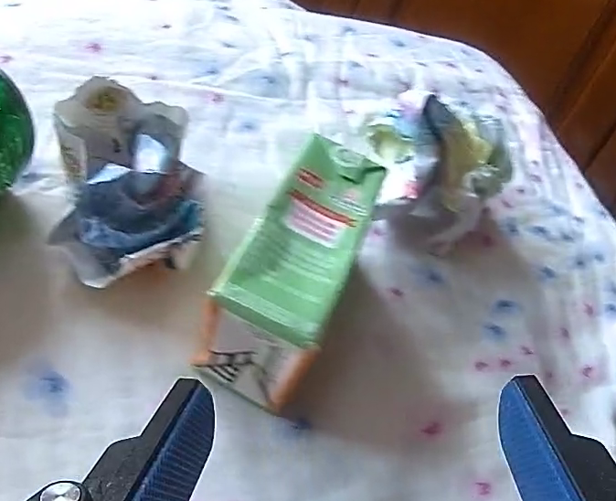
### please estimate depth for point x=401, y=282
9.1 inches

### Tell me how far into the scene point x=468, y=335 sits, measured from the camera.
8.7 inches

### Please compare point x=152, y=258 and point x=474, y=82 and say which is nearer to the camera.
point x=152, y=258

### Camera distance of point x=495, y=111?
13.4 inches

